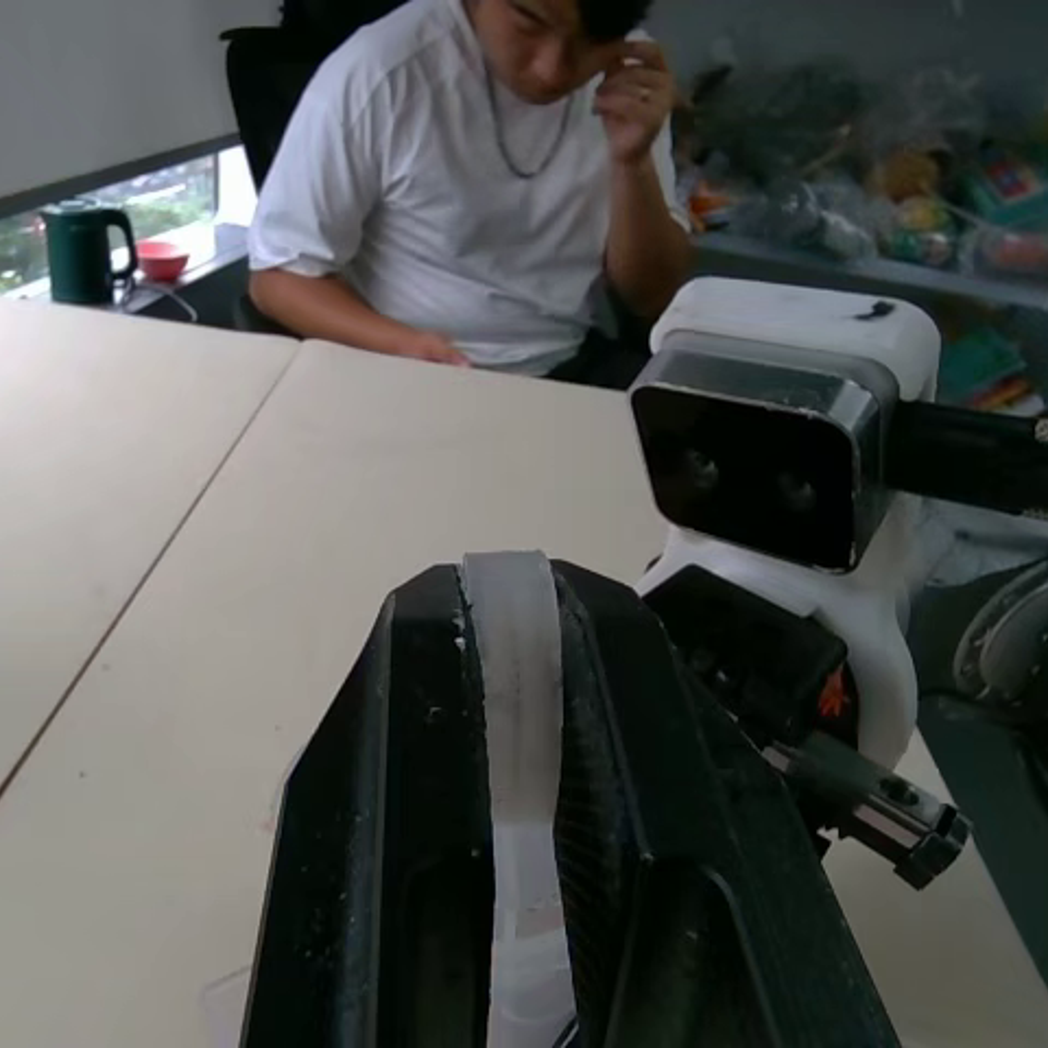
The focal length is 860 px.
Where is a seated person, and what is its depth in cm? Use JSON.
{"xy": [481, 175], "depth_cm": 95.1}
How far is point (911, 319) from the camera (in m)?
0.142
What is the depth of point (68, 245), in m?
1.444
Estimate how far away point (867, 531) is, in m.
0.149
